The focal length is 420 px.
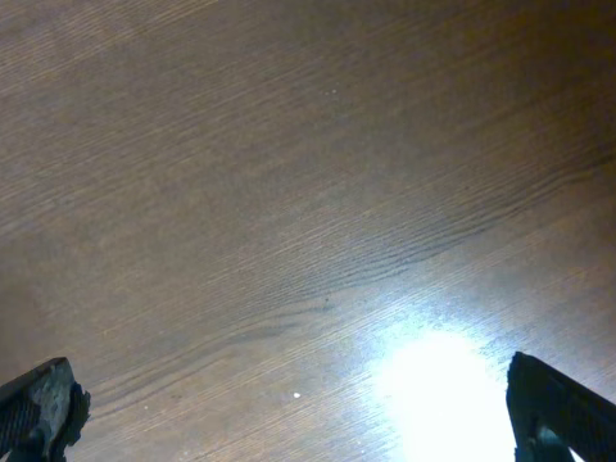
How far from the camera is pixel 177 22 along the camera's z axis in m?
0.331

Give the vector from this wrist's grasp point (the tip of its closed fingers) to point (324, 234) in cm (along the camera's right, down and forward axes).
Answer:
(2.1, -3.2, 27.4)

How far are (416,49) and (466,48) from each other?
47 mm

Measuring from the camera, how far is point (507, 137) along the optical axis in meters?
0.394

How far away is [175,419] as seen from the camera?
1.171ft

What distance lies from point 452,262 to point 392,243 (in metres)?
0.061

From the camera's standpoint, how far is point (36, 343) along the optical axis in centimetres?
32.9

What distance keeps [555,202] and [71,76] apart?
442 millimetres

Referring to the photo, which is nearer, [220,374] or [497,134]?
[220,374]

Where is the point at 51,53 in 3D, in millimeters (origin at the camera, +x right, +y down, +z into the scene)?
(-204, -142, 314)

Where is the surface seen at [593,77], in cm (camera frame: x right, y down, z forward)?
(26.5, -14.3, 40.5)

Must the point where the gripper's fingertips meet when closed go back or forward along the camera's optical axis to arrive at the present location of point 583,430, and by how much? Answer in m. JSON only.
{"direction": "back", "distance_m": 0.022}

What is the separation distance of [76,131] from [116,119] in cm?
3.3

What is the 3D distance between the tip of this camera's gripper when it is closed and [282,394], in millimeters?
302

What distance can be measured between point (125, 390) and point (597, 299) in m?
0.453

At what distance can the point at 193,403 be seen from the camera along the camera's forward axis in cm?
35.9

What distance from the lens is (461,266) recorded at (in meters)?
0.396

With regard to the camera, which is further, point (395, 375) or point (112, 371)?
point (395, 375)

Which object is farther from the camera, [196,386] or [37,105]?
[196,386]

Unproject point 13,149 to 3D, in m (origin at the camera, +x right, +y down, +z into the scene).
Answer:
(-0.236, -0.065, 0.314)

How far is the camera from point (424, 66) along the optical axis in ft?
1.224

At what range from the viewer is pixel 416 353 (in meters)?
0.395

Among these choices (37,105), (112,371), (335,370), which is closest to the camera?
(37,105)

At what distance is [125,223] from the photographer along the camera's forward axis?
1.100 feet

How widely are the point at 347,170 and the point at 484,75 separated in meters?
0.153

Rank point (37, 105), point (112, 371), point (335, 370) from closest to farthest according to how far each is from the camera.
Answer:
1. point (37, 105)
2. point (112, 371)
3. point (335, 370)

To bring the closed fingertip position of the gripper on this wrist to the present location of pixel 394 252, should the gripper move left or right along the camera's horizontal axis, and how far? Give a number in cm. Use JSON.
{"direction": "right", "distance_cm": 8.5}
